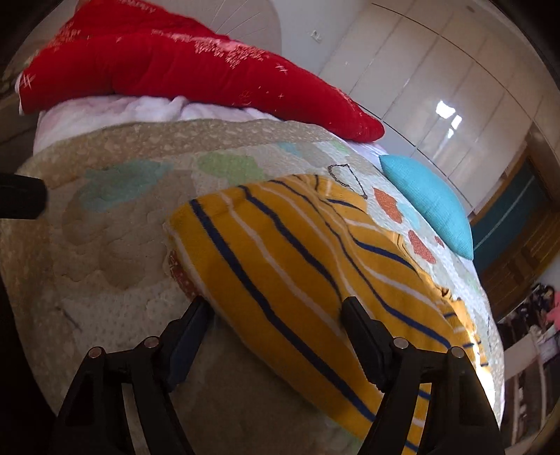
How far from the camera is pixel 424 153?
5.113 feet

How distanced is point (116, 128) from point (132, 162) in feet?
0.29

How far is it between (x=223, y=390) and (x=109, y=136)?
26.6 cm

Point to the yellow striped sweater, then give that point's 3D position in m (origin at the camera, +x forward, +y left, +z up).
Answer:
(297, 273), at (0.121, -0.012, -0.018)

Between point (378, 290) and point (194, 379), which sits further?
point (378, 290)

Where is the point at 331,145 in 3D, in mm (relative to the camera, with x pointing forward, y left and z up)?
(508, -142, 248)

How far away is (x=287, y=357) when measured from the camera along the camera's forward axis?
97 mm

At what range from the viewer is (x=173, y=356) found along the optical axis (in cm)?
6.5

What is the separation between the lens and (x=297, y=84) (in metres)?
0.45

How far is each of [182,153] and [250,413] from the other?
24.3cm

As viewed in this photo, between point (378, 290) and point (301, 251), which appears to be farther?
point (378, 290)

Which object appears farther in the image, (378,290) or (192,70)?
(192,70)

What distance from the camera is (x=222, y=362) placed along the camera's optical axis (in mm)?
100

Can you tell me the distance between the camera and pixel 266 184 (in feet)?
0.54

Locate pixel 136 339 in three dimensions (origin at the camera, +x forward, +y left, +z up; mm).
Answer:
(85, 72, -50)

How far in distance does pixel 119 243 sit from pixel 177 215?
0.05 metres

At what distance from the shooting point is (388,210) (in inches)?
16.50

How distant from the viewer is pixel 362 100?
67.31 inches
